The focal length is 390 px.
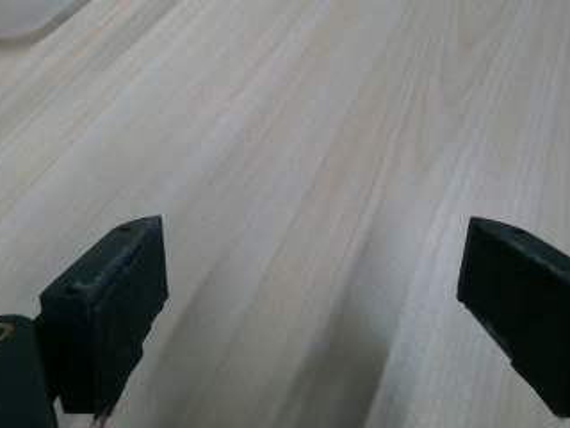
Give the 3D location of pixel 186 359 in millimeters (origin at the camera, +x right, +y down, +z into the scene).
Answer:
(-29, 43, 114)

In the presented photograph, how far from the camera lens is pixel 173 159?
0.463 feet

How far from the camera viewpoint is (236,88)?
16.0cm

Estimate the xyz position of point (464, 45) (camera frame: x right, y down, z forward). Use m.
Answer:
(0.090, -0.084, 0.194)

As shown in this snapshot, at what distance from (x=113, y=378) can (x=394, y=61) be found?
17.2cm

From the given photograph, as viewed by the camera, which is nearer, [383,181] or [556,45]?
[383,181]

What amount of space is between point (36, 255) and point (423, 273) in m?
0.128

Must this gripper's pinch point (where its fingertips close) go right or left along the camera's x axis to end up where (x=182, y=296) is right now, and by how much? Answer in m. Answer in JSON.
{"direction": "left", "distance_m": 0.040}

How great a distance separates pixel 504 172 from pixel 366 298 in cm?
8.6

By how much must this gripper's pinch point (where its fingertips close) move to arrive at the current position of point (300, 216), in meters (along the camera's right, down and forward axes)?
(-0.003, -0.007, 0.026)

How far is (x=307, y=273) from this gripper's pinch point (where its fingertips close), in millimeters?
21

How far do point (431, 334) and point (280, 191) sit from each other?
0.233 ft

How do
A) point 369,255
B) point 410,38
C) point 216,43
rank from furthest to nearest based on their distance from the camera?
1. point 410,38
2. point 216,43
3. point 369,255

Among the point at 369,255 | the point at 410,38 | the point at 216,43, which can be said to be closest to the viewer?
the point at 369,255

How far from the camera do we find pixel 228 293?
0.406 feet

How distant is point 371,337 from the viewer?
125 mm

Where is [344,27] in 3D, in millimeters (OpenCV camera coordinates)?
(29, -89, 185)

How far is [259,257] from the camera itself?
13.0 cm

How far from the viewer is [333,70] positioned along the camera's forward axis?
17.2 centimetres

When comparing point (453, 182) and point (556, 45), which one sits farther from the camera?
point (556, 45)

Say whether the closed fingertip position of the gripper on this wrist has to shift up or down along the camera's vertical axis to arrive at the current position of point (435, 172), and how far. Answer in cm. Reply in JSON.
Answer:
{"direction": "up", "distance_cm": 2.5}

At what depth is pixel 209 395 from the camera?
11.1cm

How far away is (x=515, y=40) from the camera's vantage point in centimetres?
20.2

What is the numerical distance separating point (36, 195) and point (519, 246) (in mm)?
140

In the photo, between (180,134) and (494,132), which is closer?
(180,134)

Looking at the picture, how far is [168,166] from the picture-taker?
14.0 cm
